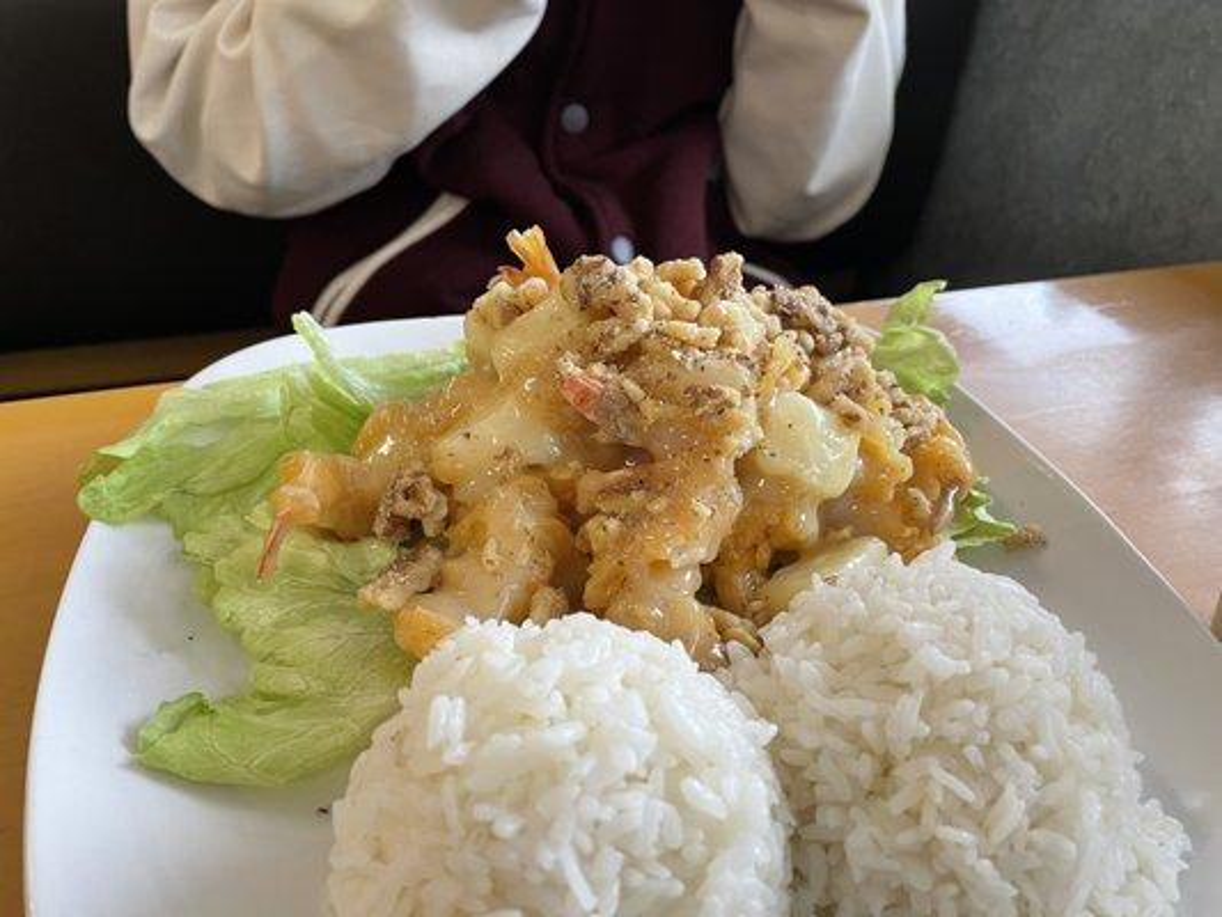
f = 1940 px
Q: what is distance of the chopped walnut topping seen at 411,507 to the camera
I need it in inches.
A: 19.0 inches
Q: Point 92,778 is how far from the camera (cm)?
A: 42.2 centimeters
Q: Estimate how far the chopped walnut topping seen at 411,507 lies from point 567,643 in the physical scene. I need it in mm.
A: 85 millimeters
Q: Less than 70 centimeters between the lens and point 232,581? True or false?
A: True
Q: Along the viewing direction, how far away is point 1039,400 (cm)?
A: 63.3 centimeters
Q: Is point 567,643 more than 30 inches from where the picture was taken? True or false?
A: False
